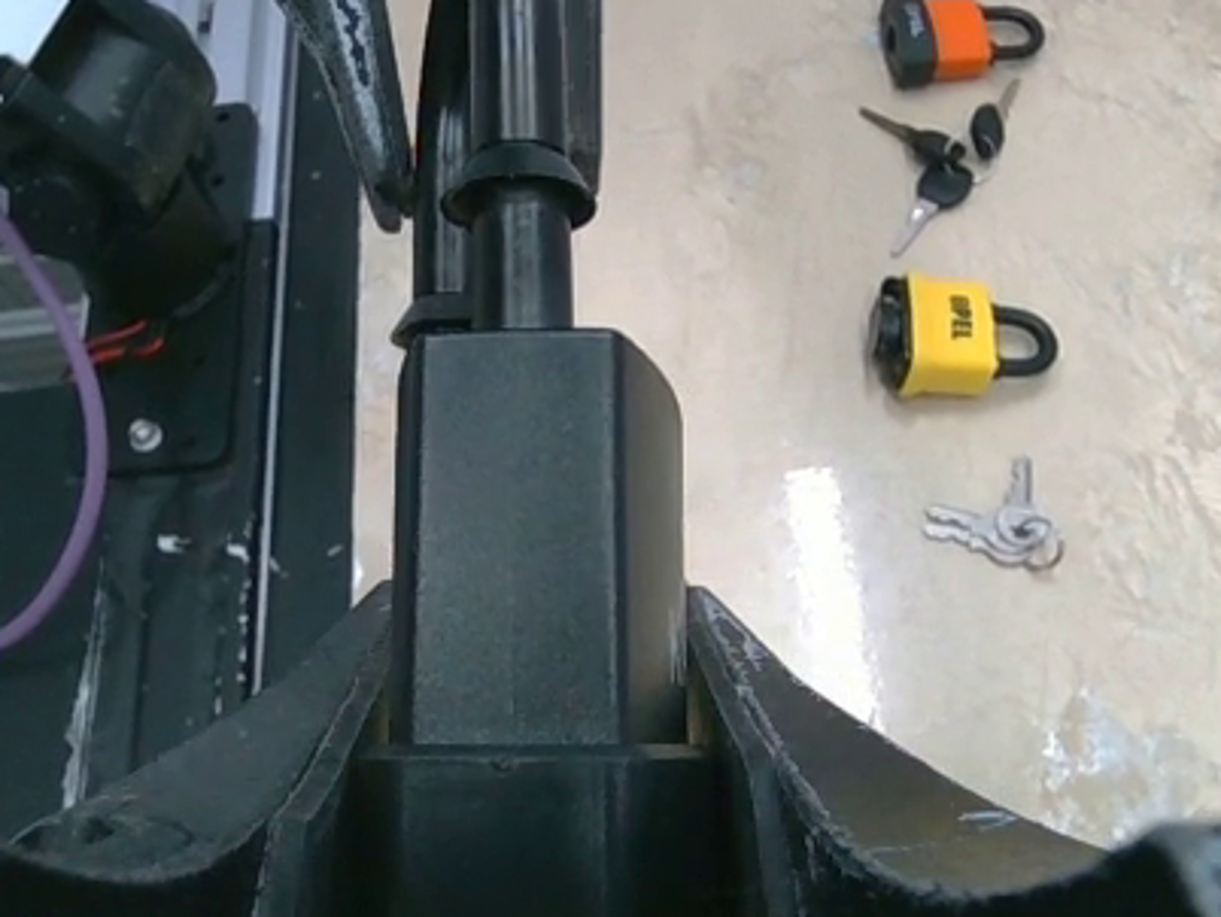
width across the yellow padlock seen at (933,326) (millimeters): 46
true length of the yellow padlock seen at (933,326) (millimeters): 75
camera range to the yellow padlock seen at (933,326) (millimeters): 464
